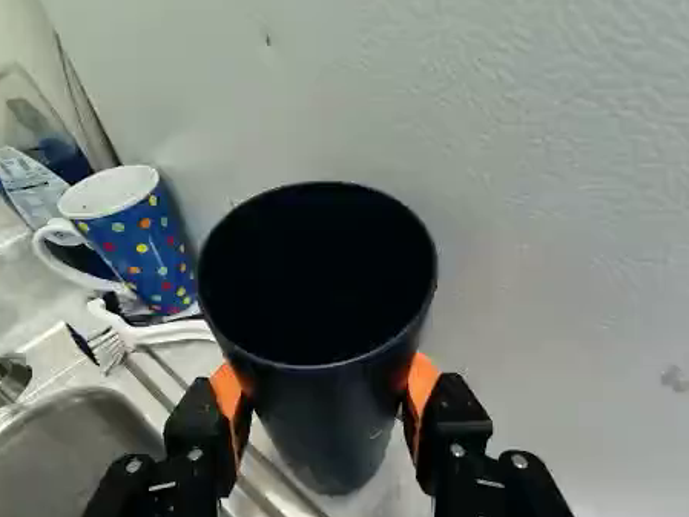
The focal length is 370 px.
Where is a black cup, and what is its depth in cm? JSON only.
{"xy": [319, 270], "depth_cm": 17.6}
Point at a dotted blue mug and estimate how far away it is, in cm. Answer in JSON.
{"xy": [118, 210], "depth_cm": 30.9}
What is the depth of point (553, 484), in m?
0.112
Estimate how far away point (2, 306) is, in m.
0.408
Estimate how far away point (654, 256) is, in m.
0.119
